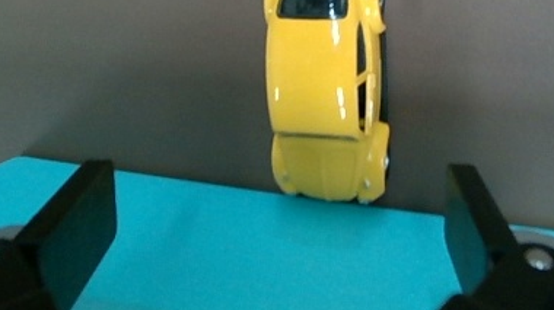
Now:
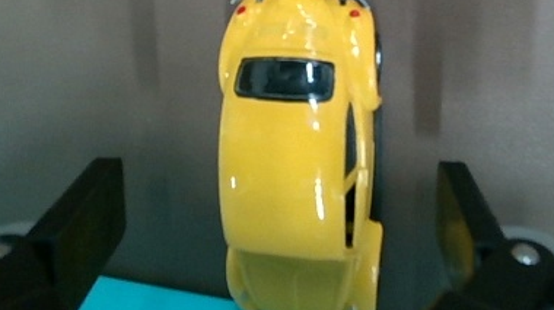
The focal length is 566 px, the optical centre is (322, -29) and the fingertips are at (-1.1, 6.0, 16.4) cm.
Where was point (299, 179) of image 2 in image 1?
[324, 74]
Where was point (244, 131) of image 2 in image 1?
[283, 42]
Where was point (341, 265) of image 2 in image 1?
[356, 146]
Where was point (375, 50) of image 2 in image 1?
out of view
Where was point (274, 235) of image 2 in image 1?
[306, 114]
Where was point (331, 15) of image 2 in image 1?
out of view
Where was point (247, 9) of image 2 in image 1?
out of view
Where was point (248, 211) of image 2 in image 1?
[287, 98]
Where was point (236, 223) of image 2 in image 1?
[279, 108]
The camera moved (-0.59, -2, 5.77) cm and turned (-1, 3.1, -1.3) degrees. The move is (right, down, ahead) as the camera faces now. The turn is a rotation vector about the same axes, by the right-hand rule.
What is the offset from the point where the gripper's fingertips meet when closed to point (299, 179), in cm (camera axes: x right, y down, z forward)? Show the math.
Match in image 1: (324, 74)
Lens distortion: small
Corrected for the turn = (324, 74) rotated by (1, -3.1, 1.3) degrees = (291, 64)
Parallax in y = 64 − 179 = -115 px
Pixels from centre = 64 − (-29) = 93 px
Depth = (focal length × move down − pixels from centre × move ahead) / parallax = (566 × (-2) − 93 × 5.77) / (-115) = (-1132 − 536.61) / (-115) = -1668.61 / (-115) = 14.5 cm
Right of the camera = (x − centre x) × depth / focal length = (299 − 322) × 14.5 / 566 = -0.6 cm
Down from the camera = (y − centre y) × depth / focal length = (179 − (-29)) × 14.5 / 566 = 5.3 cm
Offset = (right, down, depth) − fingertips = (-0.6, 5.3, 14.5) − (-1.1, 6.0, 16.4) = (0.5, -0.7, -1.9) cm
Would the fingertips close on that exact spot? yes
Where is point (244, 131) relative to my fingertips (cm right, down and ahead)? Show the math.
Match in image 1: (283, 42)
Lens distortion: small
Corrected for the turn = (283, 42) rotated by (1, -3.1, 1.3) degrees = (251, 31)
Parallax in y = 31 − 131 = -100 px
Pixels from centre = 31 − (-29) = 60 px
Depth = (focal length × move down − pixels from centre × move ahead) / parallax = (566 × (-2) − 60 × 5.77) / (-100) = (-1132 − 346.2) / (-100) = -1478.2 / (-100) = 14.8 cm
Right of the camera = (x − centre x) × depth / focal length = (244 − 322) × 14.8 / 566 = -2.0 cm
Down from the camera = (y − centre y) × depth / focal length = (131 − (-29)) × 14.8 / 566 = 4.2 cm
Offset = (right, down, depth) − fingertips = (-2.0, 4.2, 14.8) − (-1.1, 6.0, 16.4) = (-0.9, -1.8, -1.6) cm
Would the fingertips close on that exact spot? no
